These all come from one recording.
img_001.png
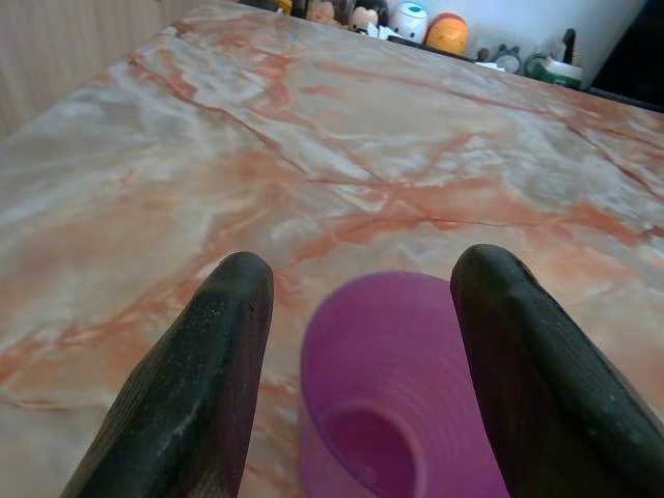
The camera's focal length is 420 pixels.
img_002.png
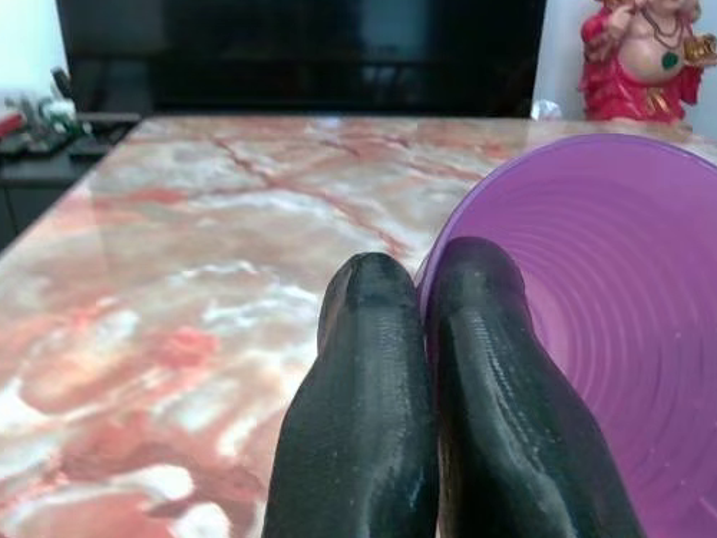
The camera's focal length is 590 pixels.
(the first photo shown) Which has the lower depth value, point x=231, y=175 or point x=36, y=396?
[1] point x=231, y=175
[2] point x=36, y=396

[2]

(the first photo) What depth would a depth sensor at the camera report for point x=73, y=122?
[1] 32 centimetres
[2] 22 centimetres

[1]

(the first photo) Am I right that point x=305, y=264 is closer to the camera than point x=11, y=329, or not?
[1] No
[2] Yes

[1]

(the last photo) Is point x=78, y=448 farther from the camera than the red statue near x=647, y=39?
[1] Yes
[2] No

[2]

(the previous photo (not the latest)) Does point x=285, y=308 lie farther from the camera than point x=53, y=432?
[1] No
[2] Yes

[2]

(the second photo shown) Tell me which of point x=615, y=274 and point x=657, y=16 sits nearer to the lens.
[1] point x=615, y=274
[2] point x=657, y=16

[1]

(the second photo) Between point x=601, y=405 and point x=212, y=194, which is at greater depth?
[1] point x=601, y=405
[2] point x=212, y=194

[2]

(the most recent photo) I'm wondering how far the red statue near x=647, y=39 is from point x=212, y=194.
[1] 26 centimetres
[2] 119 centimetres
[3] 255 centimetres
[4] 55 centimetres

[2]

